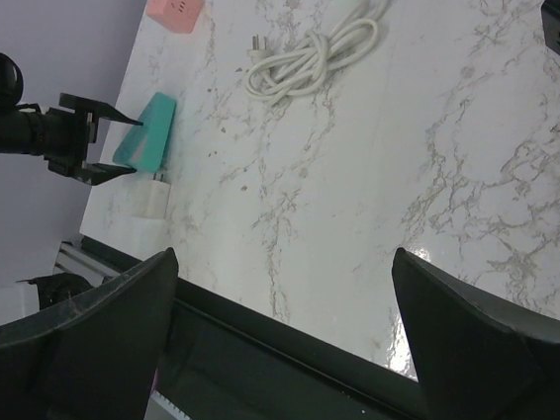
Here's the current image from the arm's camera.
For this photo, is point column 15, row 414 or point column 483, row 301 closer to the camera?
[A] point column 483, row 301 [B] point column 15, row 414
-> [B]
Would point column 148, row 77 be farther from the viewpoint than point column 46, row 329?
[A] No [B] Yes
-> [B]
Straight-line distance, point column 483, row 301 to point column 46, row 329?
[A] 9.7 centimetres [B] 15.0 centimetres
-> [A]
